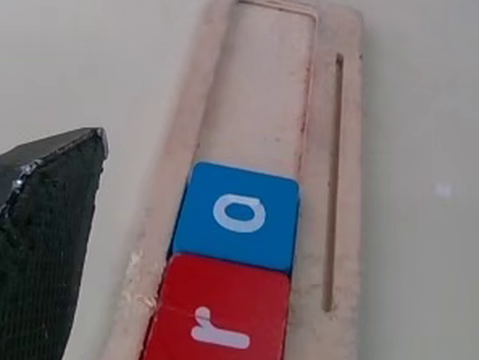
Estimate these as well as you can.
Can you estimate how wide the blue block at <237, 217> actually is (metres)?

0.032 metres.

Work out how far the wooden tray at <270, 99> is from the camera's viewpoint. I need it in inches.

8.7 inches.

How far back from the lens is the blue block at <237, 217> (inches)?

7.1 inches.

